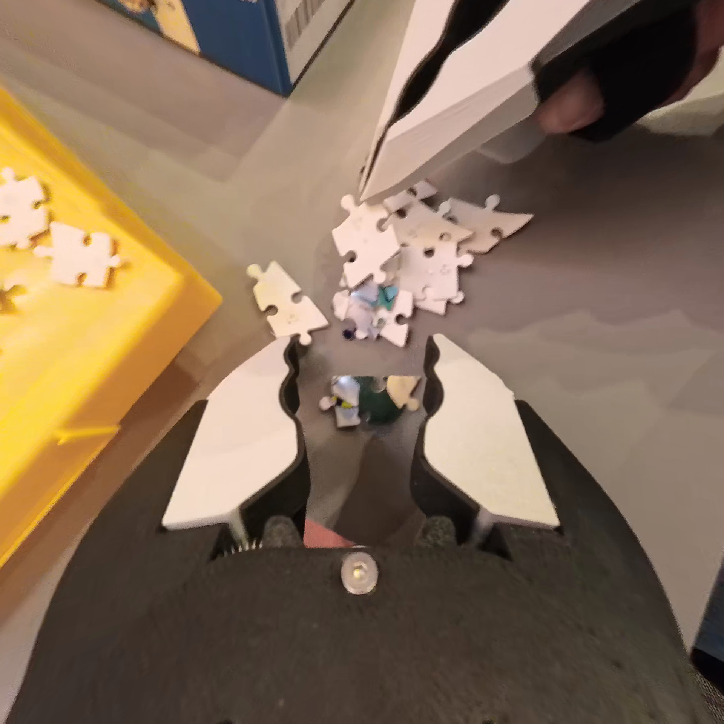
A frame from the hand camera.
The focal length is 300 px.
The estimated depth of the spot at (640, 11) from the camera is 6.7 cm.
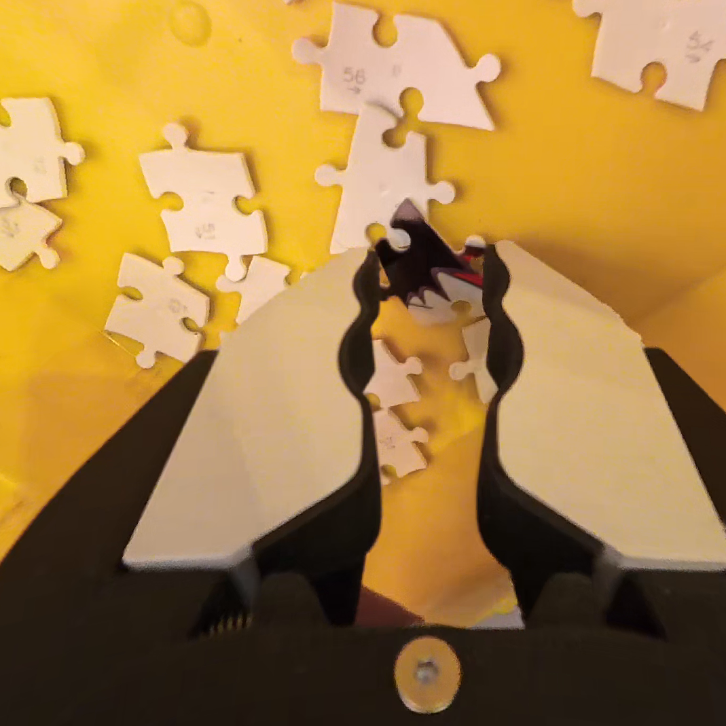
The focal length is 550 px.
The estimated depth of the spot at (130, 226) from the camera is 15.3 cm.
